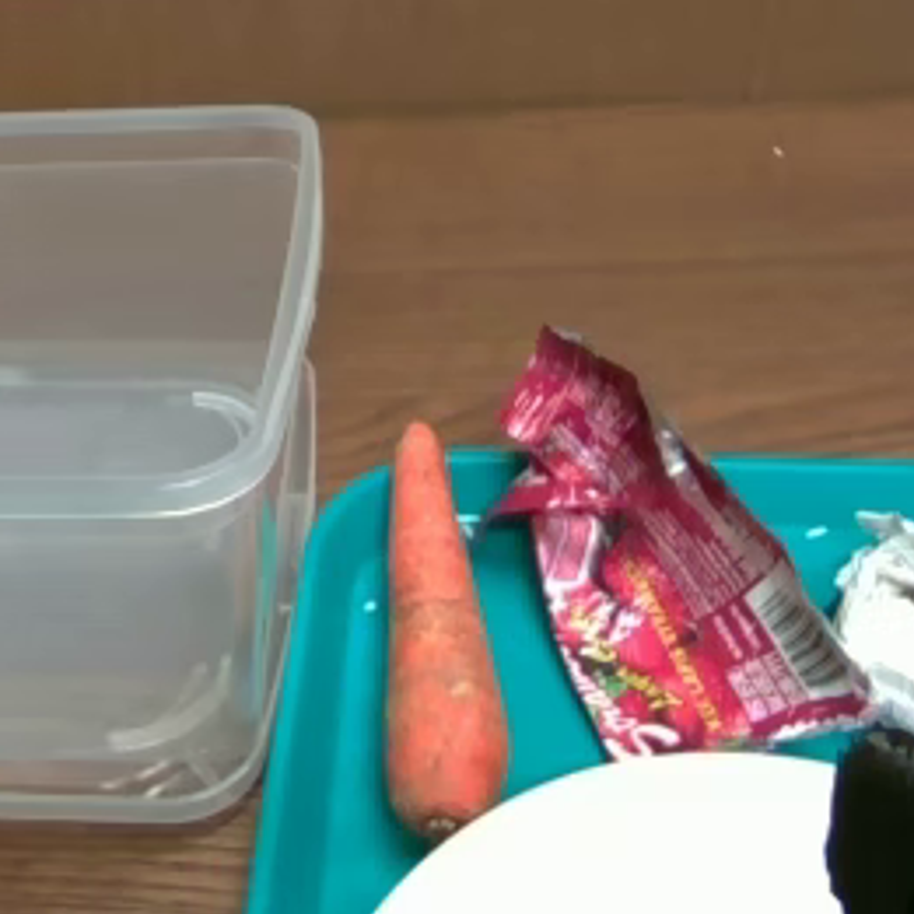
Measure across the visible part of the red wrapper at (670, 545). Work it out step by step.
Real size ≈ 5.8 cm
Edges: (550, 620), (741, 502)
Apparent size = sqrt((741 - 550)^2 + (620 - 502)^2) = 225 px
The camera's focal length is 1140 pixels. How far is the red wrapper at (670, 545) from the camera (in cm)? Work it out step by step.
Depth = focal length * real size / apparent size = 1140 * 5.8 / 225 = 29.4 cm
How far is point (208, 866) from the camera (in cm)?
26.2
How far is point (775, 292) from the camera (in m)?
0.45
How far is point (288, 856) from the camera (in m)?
0.25
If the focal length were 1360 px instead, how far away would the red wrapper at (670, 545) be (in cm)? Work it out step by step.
Depth = focal length * real size / apparent size = 1360 * 5.8 / 225 = 35.1 cm
